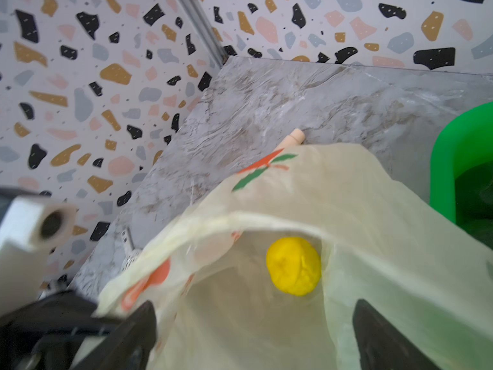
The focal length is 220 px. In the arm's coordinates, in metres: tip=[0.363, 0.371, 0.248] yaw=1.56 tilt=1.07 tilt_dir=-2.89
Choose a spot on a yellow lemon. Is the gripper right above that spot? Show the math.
Yellow lemon: pixel (294, 265)
Spot straight below the gripper: (328, 322)
Error right in the picture ≈ -0.020 m
Error up in the picture ≈ 0.052 m
Picture right, in the arm's axes = (cos(yaw), sin(yaw)) = (cos(1.56), sin(1.56)) = (0.011, 1.000)
Picture up, in the arm's axes = (-sin(yaw), cos(yaw)) = (-1.000, 0.011)
Move = error right × picture right + error up × picture up = -0.020 × (0.011, 1.000) + 0.052 × (-1.000, 0.011) = (-0.052, -0.019) m
New position = tip + move = (0.363, 0.371) + (-0.052, -0.019) = (0.311, 0.352) m
Length of the move = √((-0.052)² + (-0.019)²) = 0.055 m
Lined up (within 0.02 m)? 0.055 ≥ 0.02, so no
